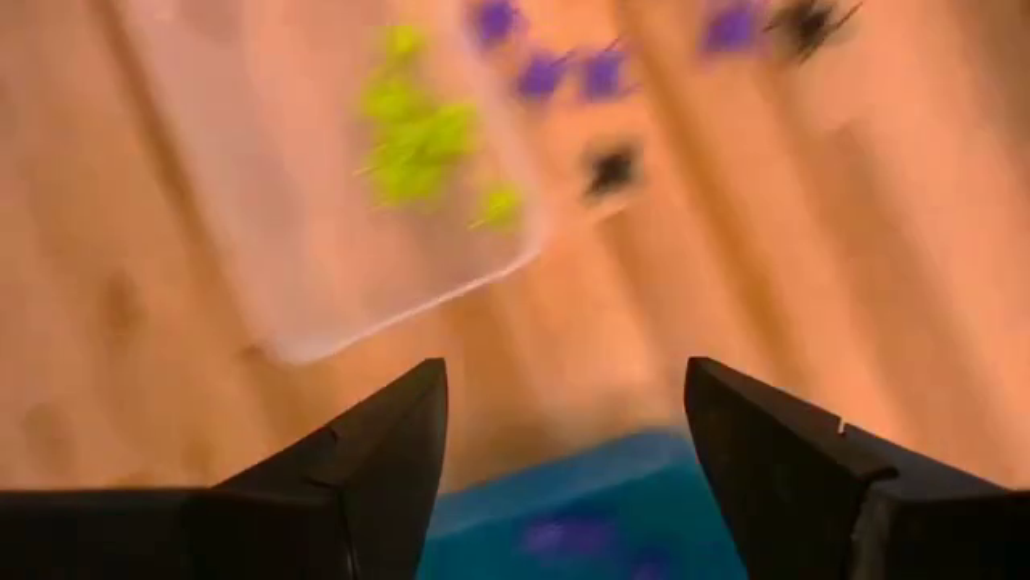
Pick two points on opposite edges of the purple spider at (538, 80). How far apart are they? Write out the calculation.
Real span ≈ 2.3 cm
Edge pixels: (527, 99), (554, 55)
Apparent span = √((554 - 527)² + (99 - 55)²) = 52 px
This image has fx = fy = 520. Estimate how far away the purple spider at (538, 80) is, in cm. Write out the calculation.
Distance from the camera = focal length × real span / apparent span = 520 × 2.3 / 52 = 23.0 cm
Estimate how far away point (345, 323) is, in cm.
28.0
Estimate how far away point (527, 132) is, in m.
0.246
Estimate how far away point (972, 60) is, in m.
0.201
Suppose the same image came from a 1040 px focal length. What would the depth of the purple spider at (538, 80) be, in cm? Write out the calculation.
Distance from the camera = focal length × real span / apparent span = 1040 × 2.3 / 52 = 46.0 cm
